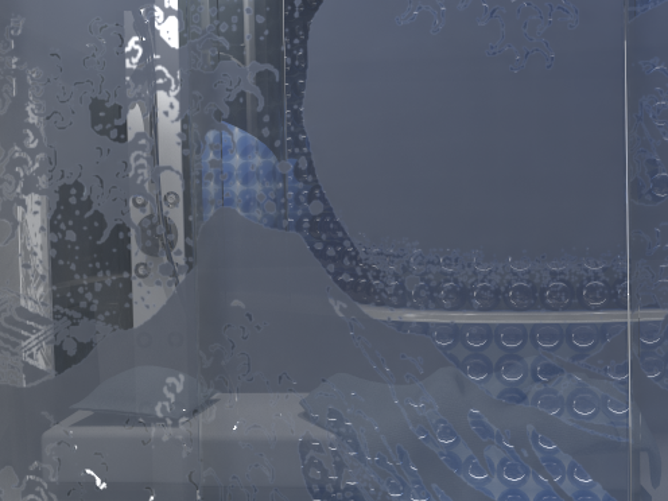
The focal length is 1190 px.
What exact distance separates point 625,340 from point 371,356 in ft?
2.03

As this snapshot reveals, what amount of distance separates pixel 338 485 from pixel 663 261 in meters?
0.97

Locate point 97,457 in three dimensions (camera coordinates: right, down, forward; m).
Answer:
(-0.62, 0.55, 3.11)

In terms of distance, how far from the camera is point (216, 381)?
3066 millimetres

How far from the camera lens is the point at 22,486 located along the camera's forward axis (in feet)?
10.3

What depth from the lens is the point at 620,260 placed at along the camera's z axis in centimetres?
301

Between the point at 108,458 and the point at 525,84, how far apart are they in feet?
4.71

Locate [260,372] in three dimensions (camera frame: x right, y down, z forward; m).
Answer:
(-0.19, 0.31, 3.06)

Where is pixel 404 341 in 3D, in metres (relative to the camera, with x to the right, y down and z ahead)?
(0.18, 0.23, 3.04)

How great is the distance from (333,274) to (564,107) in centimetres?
70

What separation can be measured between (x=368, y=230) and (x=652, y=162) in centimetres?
70

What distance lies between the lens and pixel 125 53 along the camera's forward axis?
3.07 meters

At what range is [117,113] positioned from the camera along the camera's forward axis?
308 centimetres

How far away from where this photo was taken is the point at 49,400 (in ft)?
10.2

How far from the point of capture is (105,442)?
311cm

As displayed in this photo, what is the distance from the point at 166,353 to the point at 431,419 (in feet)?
2.30

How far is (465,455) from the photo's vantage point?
3041 millimetres

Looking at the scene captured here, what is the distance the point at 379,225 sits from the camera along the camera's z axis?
9.94 ft
